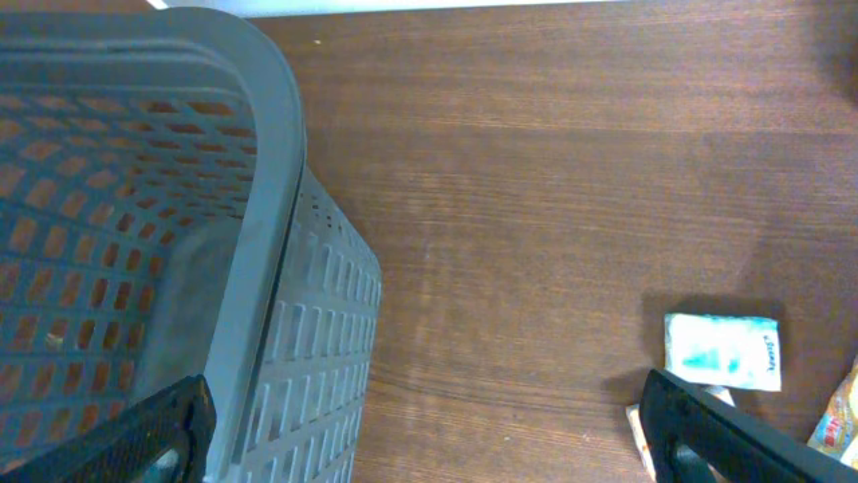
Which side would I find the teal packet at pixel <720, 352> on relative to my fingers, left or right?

right

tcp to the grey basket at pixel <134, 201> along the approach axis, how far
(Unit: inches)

11.2 inches

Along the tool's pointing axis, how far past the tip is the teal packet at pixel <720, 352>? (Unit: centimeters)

19.5 centimeters

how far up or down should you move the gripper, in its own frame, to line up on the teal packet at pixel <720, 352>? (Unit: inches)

down: 6.0 inches

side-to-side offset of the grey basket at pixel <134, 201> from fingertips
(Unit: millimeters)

left: 259 millimeters

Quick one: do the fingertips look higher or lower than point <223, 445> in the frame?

higher

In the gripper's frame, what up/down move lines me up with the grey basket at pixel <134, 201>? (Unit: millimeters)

down: 62 millimeters

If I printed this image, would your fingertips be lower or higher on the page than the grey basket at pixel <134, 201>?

lower

